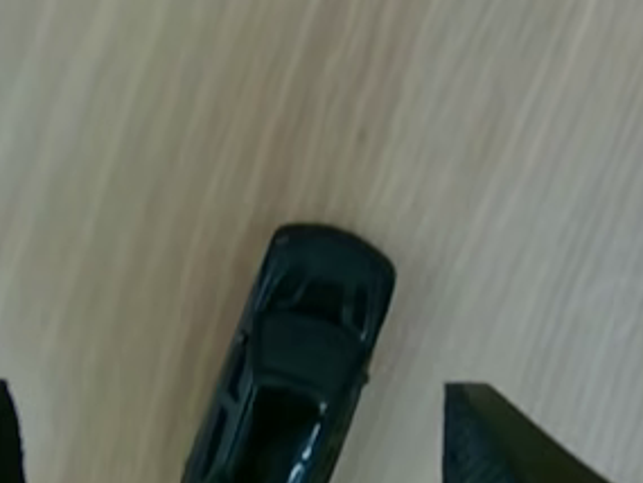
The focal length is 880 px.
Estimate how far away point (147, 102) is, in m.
0.19
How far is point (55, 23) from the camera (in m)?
0.18
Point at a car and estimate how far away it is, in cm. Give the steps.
Pixel: (285, 391)
Edge pixels: (222, 372), (351, 420)
Span in the image = √((351 - 222)² + (420 - 372)²) = 138 px
True span ≈ 2.7 cm
Depth = focal length · true span / span in the image = 880 · 2.7 / 138 = 17.2 cm
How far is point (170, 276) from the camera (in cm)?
18.8
